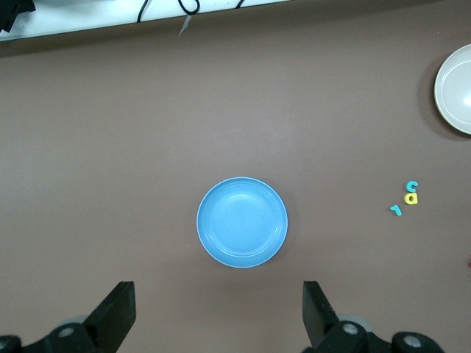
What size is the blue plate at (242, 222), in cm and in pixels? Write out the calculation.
Actual size: about 19.9 cm
Opposite edges: (196, 222), (288, 222)
Size in pixels = 288 - 196 = 92 px
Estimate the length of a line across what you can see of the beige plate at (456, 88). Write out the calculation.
Actual size: about 15.4 cm
Opposite edges: (452, 54), (452, 126)
Size in pixels = 126 - 54 = 72 px
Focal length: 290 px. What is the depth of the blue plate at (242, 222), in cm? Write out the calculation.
Depth = focal length * actual size / size in pixels = 290 * 19.9 / 92 = 62.7 cm
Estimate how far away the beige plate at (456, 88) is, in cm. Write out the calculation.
Depth = focal length * actual size / size in pixels = 290 * 15.4 / 72 = 62.0 cm
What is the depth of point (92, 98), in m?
0.657
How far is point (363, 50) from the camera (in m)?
0.630
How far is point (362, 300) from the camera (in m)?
0.626
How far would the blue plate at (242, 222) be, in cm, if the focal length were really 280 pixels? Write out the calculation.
Depth = focal length * actual size / size in pixels = 280 * 19.9 / 92 = 60.6 cm
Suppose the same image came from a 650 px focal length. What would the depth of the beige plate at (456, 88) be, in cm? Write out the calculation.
Depth = focal length * actual size / size in pixels = 650 * 15.4 / 72 = 139.0 cm
